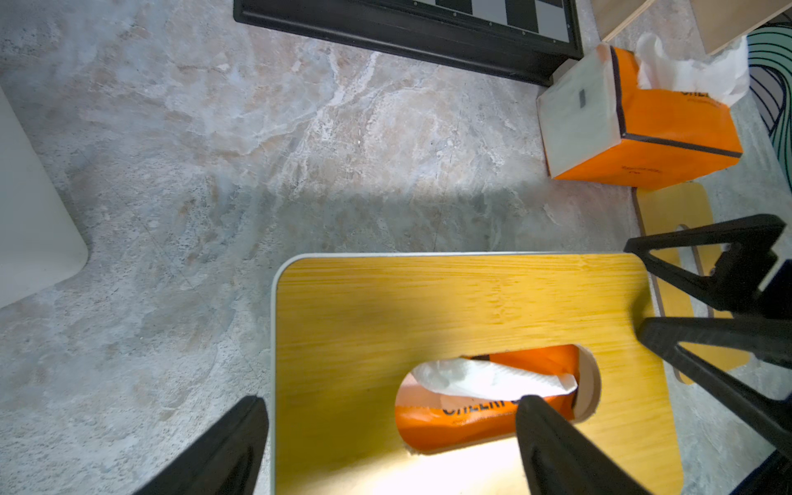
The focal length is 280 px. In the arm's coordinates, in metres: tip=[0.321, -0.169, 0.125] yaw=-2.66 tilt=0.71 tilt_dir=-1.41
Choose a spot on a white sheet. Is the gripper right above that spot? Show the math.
White sheet: pixel (484, 377)
Going straight down, the gripper lands at: (372, 385)
Offset right in the image ~ 0.061 m
Offset up in the image ~ 0.000 m
Image right, in the arm's axes = (cos(yaw), sin(yaw)) = (cos(-2.66), sin(-2.66)) = (-0.886, -0.463)
Image up, in the arm's axes = (-sin(yaw), cos(yaw)) = (0.463, -0.886)
Move = offset right * image right + offset up * image up = 0.061 * (-0.886, -0.463) + 0.000 * (0.463, -0.886) = (-0.054, -0.028) m
New position = tip + move = (0.321, -0.169) + (-0.054, -0.028) = (0.267, -0.197) m
Length of the move = sqrt((-0.054)**2 + (-0.028)**2) = 0.061 m
Lined up (within 0.02 m)? 0.061 >= 0.02, so no
